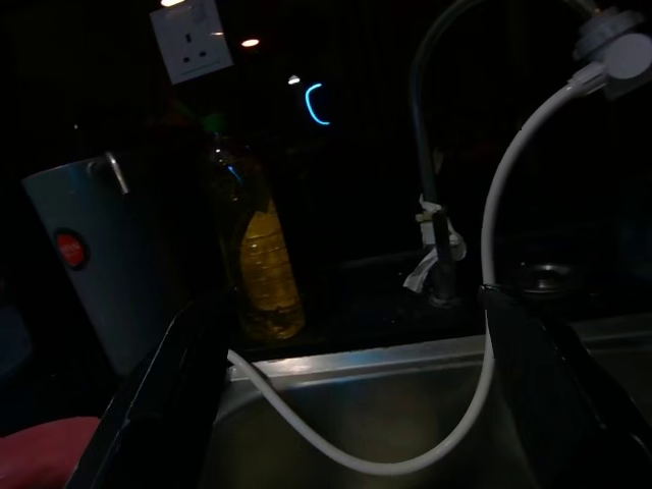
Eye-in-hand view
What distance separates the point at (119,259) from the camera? About 16.8 in
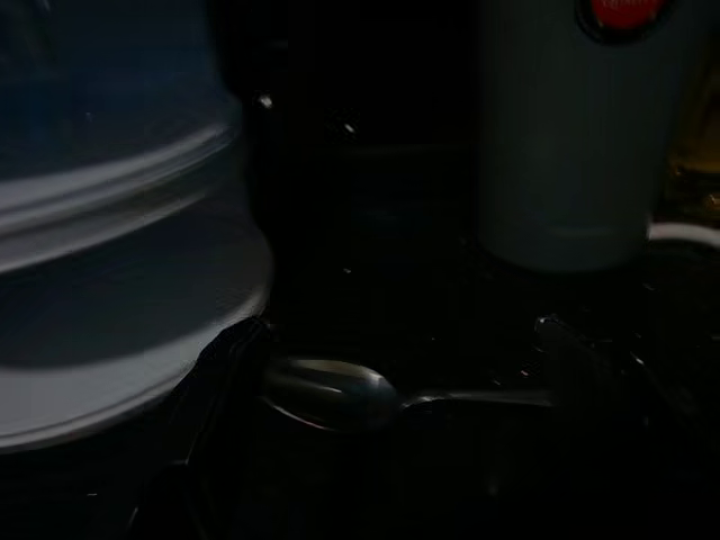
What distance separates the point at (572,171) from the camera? About 10.0 in
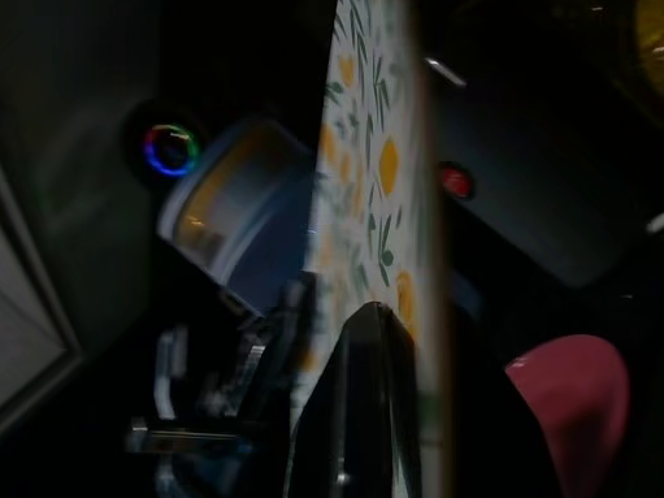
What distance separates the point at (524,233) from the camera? About 18.5 in
